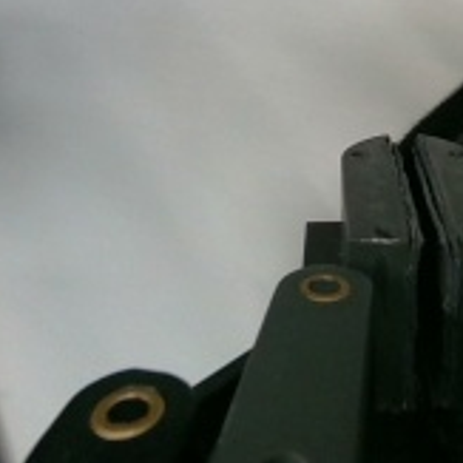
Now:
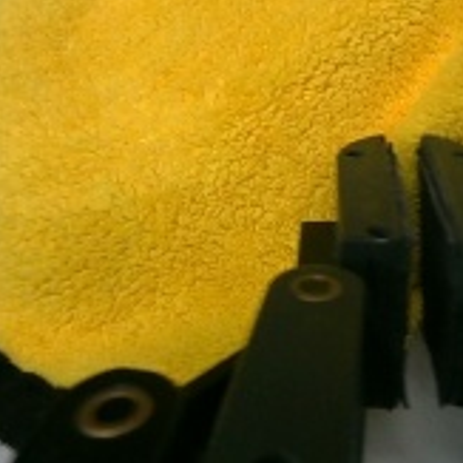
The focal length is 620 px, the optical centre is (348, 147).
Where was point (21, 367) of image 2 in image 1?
out of view
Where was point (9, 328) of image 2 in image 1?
out of view
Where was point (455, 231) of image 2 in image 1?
on the gripper
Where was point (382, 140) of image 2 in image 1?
moved
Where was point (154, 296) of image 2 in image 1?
out of view
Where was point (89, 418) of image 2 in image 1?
on the gripper
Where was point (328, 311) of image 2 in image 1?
on the gripper
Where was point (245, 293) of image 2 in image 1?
out of view
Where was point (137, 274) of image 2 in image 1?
out of view
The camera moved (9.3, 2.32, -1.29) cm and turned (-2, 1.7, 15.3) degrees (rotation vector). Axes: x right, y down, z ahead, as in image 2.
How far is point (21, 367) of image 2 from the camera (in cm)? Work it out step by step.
Same point in image 1: out of view, so can't triangulate
Depth by eye ≈ 9.8 cm
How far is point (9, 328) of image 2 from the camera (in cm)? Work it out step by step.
Same point in image 1: out of view, so can't triangulate
Depth by eye ≈ 10.1 cm
